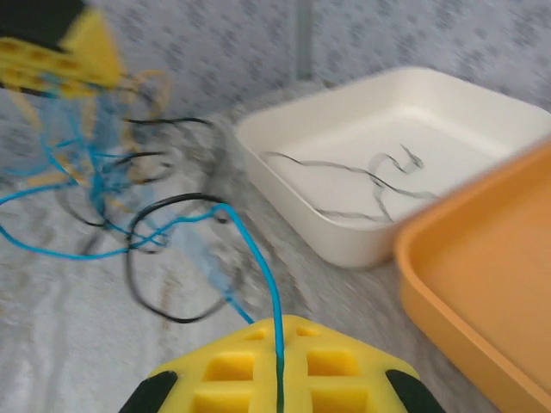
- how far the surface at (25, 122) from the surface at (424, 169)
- ~61.3 centimetres
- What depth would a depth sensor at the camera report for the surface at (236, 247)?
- ~38.8 centimetres
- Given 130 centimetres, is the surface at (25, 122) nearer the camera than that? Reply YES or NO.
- YES
